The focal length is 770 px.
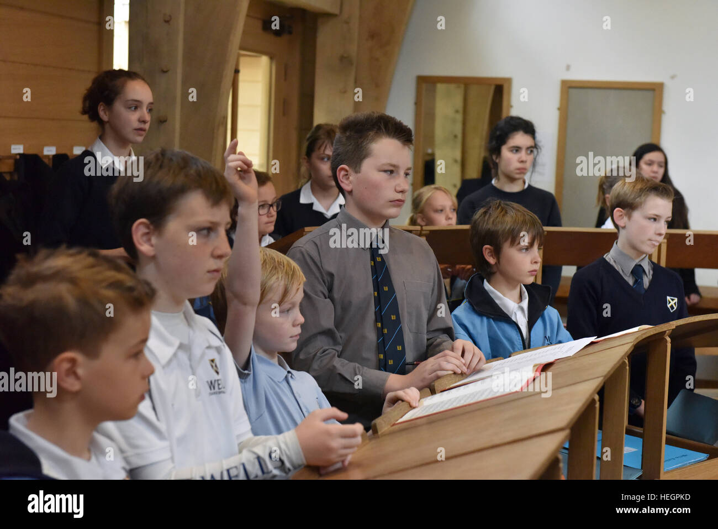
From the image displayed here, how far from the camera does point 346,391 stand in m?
2.07

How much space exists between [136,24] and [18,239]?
5.15 ft

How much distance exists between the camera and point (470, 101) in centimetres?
659

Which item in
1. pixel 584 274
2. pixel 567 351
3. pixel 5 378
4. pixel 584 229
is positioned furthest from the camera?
pixel 584 229

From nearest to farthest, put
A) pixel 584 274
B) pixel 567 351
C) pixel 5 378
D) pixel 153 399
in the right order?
pixel 153 399
pixel 567 351
pixel 5 378
pixel 584 274

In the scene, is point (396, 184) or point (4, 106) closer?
point (396, 184)

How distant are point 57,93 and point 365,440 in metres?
3.10

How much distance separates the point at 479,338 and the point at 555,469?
1393mm

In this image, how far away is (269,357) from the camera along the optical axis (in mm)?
1866

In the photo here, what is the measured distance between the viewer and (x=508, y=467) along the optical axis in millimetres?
1053

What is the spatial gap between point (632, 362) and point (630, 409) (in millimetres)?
214

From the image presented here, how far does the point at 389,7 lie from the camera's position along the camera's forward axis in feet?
19.8

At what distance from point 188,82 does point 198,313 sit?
2411mm

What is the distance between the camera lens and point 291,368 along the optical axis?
2197mm

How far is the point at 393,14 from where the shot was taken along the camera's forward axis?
19.9ft

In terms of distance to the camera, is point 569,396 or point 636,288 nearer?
point 569,396

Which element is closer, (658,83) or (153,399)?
(153,399)

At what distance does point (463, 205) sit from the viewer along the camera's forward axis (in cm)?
410

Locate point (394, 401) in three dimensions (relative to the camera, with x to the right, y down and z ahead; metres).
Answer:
(0.08, 0.31, 1.77)

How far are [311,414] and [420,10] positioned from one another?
5.95 metres

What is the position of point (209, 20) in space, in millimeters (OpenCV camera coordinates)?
(-823, -1341, 4266)

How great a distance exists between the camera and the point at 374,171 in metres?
2.24
